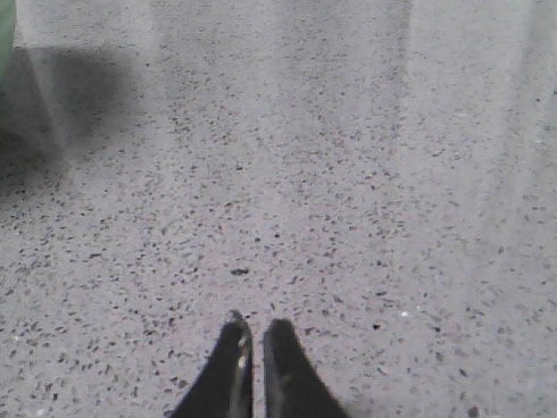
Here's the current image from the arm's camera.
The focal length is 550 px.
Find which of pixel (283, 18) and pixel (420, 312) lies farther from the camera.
pixel (283, 18)
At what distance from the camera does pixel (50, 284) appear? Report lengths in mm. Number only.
192
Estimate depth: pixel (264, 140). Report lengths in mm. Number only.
266
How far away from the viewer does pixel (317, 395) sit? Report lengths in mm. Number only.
86
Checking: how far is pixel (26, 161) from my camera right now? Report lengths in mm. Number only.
258
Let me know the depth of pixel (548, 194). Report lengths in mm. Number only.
224
